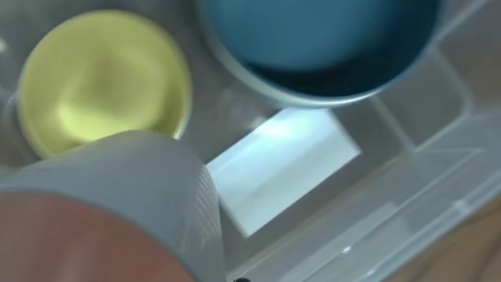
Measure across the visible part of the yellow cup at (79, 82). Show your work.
Real size ≈ 12.1 cm
Edges: (19, 92), (186, 65)
Size in the image = √((186 − 19)² + (92 − 65)²) = 169 px
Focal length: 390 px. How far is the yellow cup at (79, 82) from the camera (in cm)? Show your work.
Distance = focal length × real size ÷ size in the image = 390 × 12.1 ÷ 169 = 27.9 cm
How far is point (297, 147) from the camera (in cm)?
33.9
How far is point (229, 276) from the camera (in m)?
0.332
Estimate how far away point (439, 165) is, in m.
0.346
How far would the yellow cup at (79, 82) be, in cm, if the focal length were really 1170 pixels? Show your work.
Distance = focal length × real size ÷ size in the image = 1170 × 12.1 ÷ 169 = 83.8 cm
